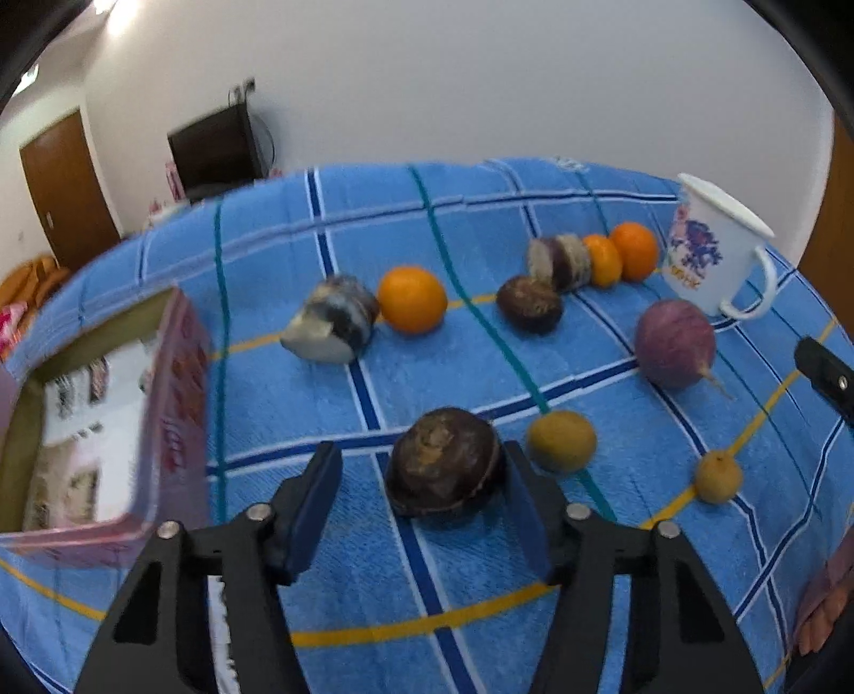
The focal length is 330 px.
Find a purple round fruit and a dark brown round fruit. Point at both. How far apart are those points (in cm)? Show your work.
Purple round fruit: at (674, 341), depth: about 12.7 cm
Dark brown round fruit: at (446, 465), depth: about 10.3 cm
Difference in the image plane: about 12.8 cm
Depth difference = 12.7 - 10.3 = 2.4 cm
Straight-line distance = sqrt(difference in the image plane^2 + depth difference^2) = sqrt(12.8^2 + 2.4^2) = 13.0 cm
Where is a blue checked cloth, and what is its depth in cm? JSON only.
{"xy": [374, 588], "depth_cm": 9.6}
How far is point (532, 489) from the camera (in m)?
0.084
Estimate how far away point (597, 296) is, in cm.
20.5
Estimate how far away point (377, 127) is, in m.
1.036
